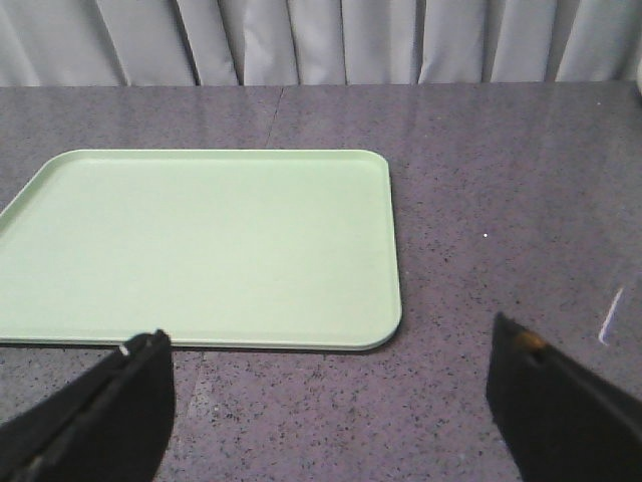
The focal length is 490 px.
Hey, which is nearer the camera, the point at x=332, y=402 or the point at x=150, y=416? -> The point at x=150, y=416 is nearer the lens.
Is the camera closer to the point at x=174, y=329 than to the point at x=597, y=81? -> yes
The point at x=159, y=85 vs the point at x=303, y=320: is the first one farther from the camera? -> yes
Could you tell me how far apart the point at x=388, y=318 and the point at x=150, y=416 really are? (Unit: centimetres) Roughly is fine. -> roughly 29 cm
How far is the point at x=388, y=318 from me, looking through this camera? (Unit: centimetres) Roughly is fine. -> Maybe 37 cm.
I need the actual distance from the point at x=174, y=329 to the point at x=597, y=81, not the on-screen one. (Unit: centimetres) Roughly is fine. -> They're about 65 cm apart.
